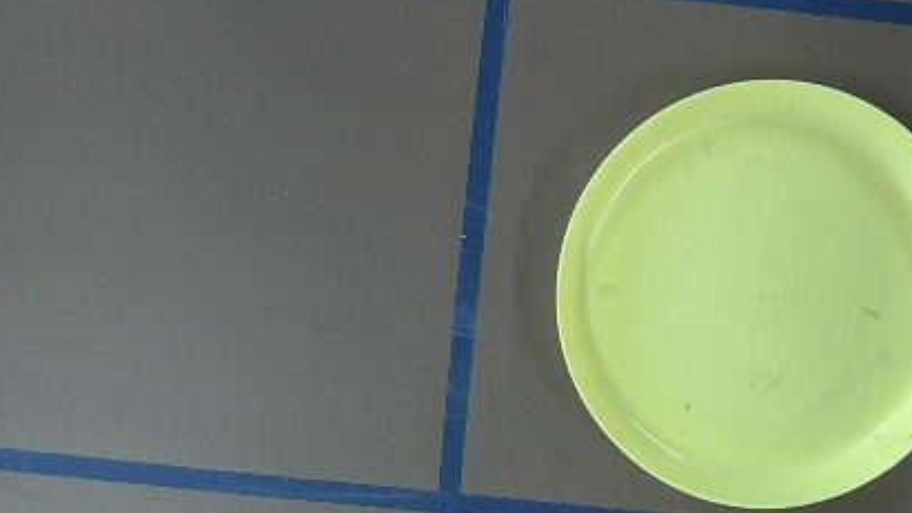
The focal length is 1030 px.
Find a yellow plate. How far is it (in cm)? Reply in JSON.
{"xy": [768, 287], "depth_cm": 45.8}
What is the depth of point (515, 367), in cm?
46.1
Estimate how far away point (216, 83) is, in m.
0.45
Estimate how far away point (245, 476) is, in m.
0.46
